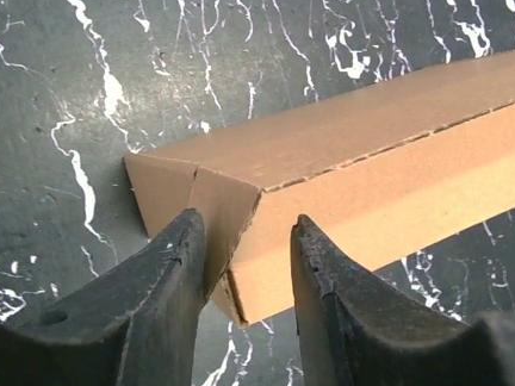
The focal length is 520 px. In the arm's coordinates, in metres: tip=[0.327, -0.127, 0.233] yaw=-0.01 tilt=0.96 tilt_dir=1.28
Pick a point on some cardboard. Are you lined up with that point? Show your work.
Cardboard: at (446, 166)
Going straight down, the gripper lands at: (244, 213)
Gap right in the image ≈ 0.100 m
Gap up in the image ≈ 0.014 m
Image right, in the arm's axes = (cos(yaw), sin(yaw)) = (cos(-0.01), sin(-0.01)) = (1.000, -0.010)
Image up, in the arm's axes = (-sin(yaw), cos(yaw)) = (0.010, 1.000)
Move = gap right × image right + gap up × image up = 0.100 × (1.000, -0.010) + 0.014 × (0.010, 1.000) = (0.100, 0.013) m
Target = tip + move = (0.327, -0.127) + (0.100, 0.013) = (0.427, -0.114) m
Length of the move = √(0.100² + 0.013²) = 0.101 m
Lined up (within 0.02 m)? 0.101 ≥ 0.02, so no
